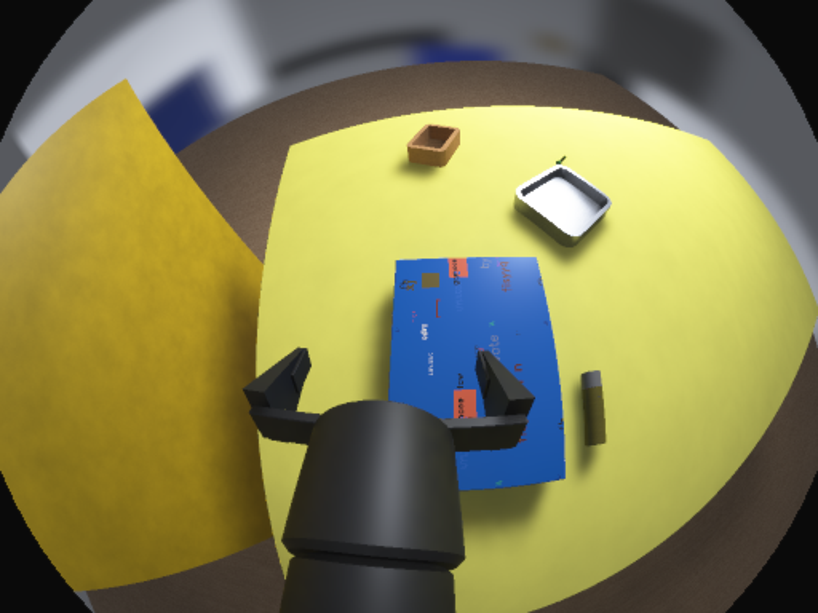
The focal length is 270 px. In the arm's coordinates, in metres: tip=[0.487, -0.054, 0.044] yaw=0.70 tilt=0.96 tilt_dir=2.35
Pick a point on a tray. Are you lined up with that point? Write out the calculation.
Tray: at (561, 205)
Where the gripper would land if it went straight down: (403, 378)
Error right in the image ≈ 0.214 m
Error up in the image ≈ 0.231 m
Image right, in the arm's axes = (cos(yaw), sin(yaw)) = (cos(0.70), sin(0.70)) = (0.765, 0.644)
Image up, in the arm's axes = (-sin(yaw), cos(yaw)) = (-0.644, 0.765)
Move = error right × image right + error up × image up = 0.214 × (0.765, 0.644) + 0.231 × (-0.644, 0.765) = (0.015, 0.315) m
New position = tip + move = (0.487, -0.054) + (0.015, 0.315) = (0.502, 0.261) m
Length of the move = √(0.015² + 0.315²) = 0.315 m
Lined up (within 0.02 m)? 0.315 ≥ 0.02, so no
